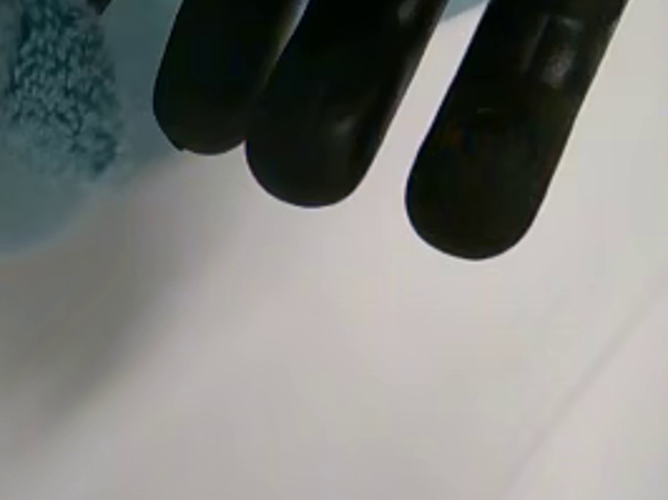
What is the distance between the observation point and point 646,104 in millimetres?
473

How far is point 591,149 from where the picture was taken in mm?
425

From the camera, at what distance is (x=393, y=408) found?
0.305m

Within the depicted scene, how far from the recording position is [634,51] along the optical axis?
480mm

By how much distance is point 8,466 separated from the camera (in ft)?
0.702

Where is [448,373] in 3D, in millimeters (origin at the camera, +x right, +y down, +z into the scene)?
(35, 39, 327)

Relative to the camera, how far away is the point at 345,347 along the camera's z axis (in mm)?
293

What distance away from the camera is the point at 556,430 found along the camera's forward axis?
366 mm

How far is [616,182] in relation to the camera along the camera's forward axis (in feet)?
1.428

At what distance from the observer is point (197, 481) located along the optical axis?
0.816ft

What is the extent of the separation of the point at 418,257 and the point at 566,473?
0.102 metres

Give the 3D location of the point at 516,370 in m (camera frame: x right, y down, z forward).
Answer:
(0.060, 0.041, 0.354)

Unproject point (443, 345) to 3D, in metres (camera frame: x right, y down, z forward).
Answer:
(0.033, 0.030, 0.326)
